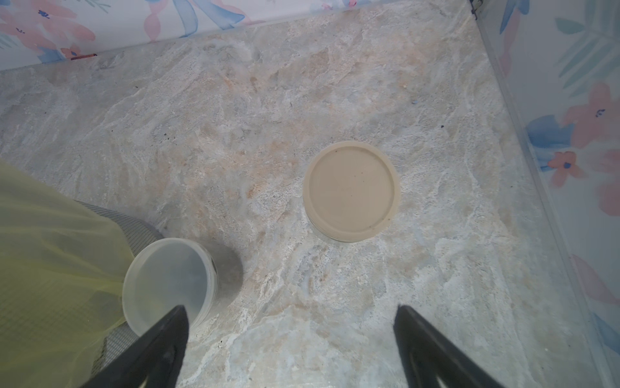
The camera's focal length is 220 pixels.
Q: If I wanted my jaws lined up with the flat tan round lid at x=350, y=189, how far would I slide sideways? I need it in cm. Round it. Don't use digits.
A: four centimetres right
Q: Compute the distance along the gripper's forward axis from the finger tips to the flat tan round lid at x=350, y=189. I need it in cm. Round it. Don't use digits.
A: ten centimetres
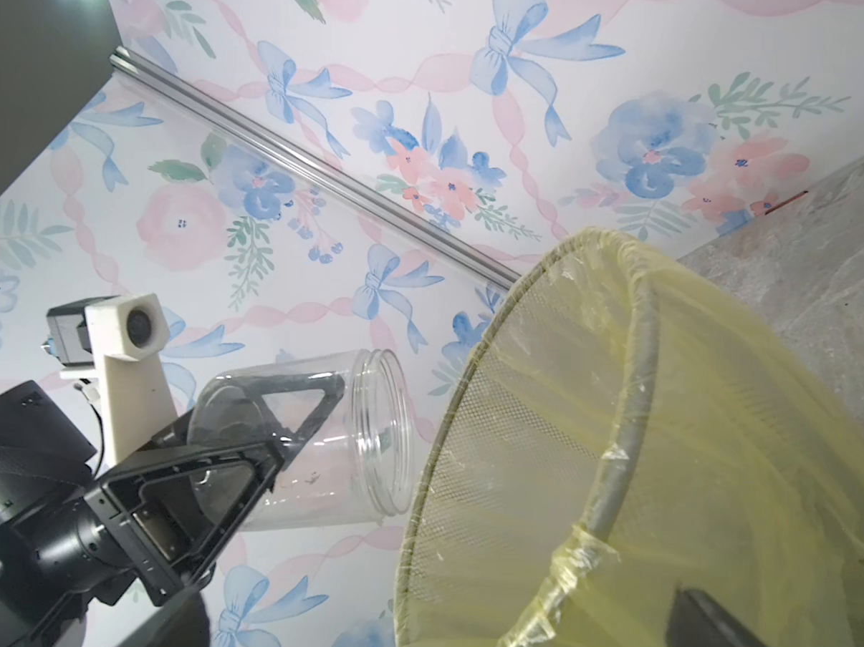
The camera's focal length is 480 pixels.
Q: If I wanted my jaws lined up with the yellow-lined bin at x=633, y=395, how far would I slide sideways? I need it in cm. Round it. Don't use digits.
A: seven centimetres right
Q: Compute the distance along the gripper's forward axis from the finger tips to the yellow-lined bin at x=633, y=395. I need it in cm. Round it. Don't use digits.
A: nine centimetres
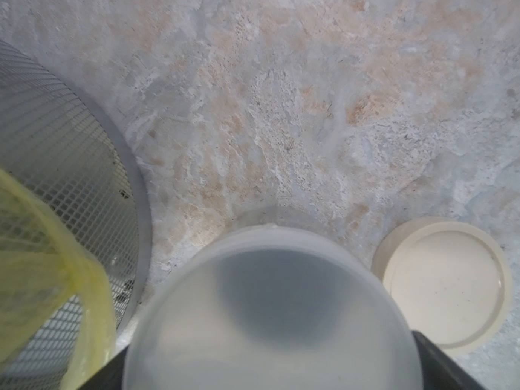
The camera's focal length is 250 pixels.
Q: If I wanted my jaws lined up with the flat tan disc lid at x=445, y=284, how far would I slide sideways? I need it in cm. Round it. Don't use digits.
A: ten centimetres right
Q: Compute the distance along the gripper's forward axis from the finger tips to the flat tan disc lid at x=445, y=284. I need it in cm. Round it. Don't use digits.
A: six centimetres
